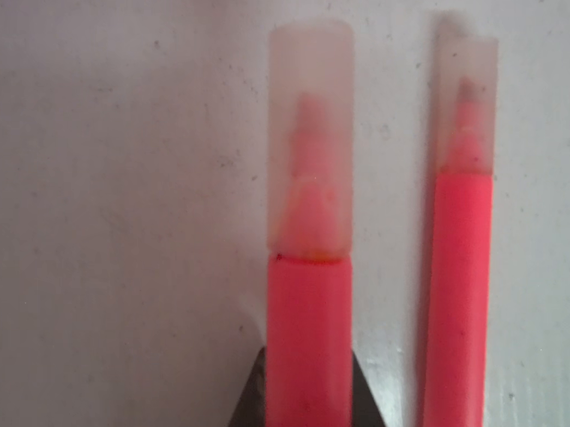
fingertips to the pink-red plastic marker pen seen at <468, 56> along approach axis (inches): 1.8
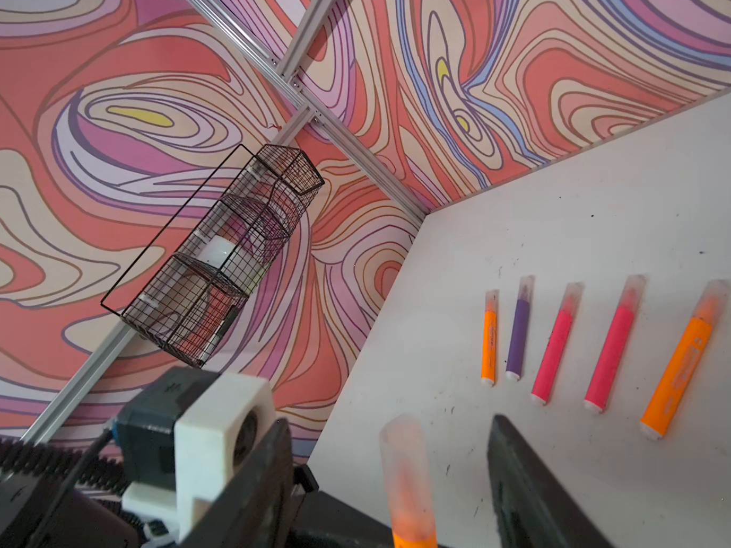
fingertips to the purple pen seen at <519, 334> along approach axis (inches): 10.6
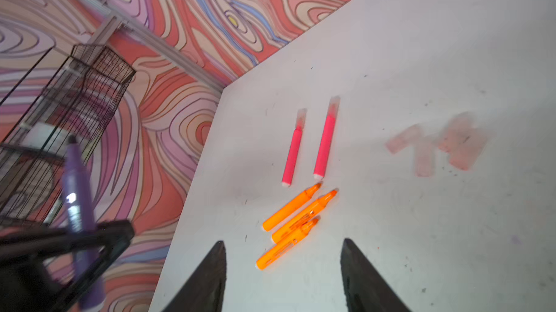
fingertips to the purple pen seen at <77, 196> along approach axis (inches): 2.1
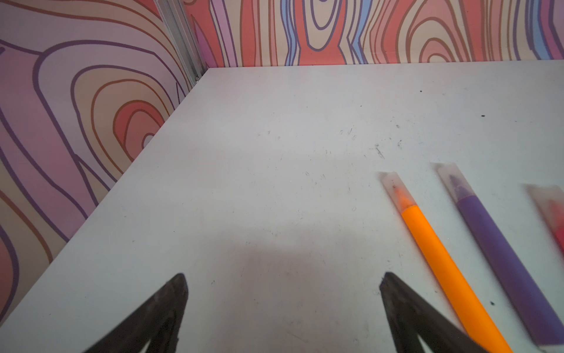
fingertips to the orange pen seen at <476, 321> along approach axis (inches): 0.3
